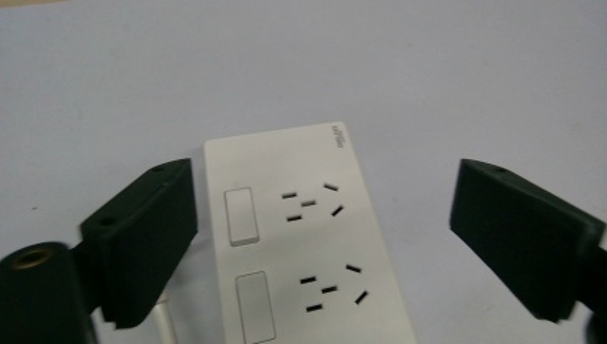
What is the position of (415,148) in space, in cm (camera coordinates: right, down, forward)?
(7.7, -1.6, 21.3)

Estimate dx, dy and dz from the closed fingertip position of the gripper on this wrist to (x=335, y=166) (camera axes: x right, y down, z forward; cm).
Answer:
(0.8, -0.5, 6.3)

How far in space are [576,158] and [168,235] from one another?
0.271 metres

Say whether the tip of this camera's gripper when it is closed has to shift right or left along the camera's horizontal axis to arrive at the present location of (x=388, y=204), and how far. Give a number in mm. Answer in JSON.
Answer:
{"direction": "right", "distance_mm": 43}

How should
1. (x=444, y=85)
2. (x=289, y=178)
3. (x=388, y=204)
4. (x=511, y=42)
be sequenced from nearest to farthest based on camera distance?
1. (x=289, y=178)
2. (x=388, y=204)
3. (x=444, y=85)
4. (x=511, y=42)

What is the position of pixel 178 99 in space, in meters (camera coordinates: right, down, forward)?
(-0.087, -0.051, 0.216)

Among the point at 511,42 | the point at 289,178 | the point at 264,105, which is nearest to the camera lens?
the point at 289,178

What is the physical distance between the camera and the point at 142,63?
0.227m

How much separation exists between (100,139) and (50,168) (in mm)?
32

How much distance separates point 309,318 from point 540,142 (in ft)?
0.683

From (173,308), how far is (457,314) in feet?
0.500

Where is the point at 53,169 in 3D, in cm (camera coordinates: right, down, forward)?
(-15.2, -0.1, 18.7)

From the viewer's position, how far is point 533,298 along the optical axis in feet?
0.249

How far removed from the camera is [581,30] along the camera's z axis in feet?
0.924

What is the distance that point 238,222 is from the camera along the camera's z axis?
15.6 centimetres

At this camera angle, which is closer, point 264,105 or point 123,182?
point 123,182

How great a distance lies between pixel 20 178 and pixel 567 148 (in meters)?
0.363

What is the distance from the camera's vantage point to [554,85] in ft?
0.820

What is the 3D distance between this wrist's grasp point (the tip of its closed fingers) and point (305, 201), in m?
0.056

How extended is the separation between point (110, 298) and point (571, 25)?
1.297ft

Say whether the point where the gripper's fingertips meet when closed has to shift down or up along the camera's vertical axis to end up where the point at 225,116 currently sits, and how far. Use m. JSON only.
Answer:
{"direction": "up", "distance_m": 0.040}

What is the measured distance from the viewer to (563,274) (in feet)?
0.223

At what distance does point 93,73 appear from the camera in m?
0.219

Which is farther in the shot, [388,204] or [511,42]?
[511,42]

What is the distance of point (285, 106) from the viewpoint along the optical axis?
220 millimetres

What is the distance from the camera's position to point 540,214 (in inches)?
2.87

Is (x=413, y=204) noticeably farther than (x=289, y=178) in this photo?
Yes
